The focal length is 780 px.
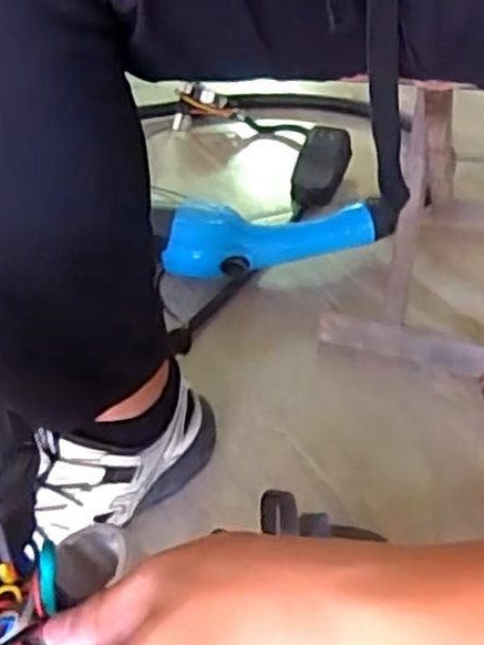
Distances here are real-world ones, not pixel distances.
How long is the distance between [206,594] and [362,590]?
0.164ft

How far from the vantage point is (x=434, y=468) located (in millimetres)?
609

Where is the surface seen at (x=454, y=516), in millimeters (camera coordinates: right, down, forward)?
(151, 138, 576)

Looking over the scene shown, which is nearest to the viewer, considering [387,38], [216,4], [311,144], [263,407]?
[216,4]

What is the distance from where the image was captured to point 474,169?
90.8 cm

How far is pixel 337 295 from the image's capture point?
0.77 meters

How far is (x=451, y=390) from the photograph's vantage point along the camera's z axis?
0.67m

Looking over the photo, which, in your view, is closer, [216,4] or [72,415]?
[216,4]

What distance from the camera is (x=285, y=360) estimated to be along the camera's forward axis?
2.360 feet

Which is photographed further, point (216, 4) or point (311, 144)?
point (311, 144)

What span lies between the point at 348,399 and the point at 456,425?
3.55 inches

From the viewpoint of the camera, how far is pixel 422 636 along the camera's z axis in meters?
0.20

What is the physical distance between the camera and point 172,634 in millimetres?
238

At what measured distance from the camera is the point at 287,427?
0.65 metres

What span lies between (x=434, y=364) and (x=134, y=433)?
29.5 centimetres

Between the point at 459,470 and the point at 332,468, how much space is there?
0.09m

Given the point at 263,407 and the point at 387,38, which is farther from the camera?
the point at 263,407

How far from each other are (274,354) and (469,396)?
174 mm

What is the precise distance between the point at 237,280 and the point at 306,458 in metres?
0.23

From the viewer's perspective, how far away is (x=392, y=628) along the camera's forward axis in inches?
8.12

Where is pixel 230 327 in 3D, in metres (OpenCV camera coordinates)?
(-0.011, 0.004, 0.758)

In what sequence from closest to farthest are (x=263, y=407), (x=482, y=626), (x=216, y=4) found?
(x=482, y=626) → (x=216, y=4) → (x=263, y=407)

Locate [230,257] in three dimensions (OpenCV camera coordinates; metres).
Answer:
(-0.011, -0.065, 0.771)
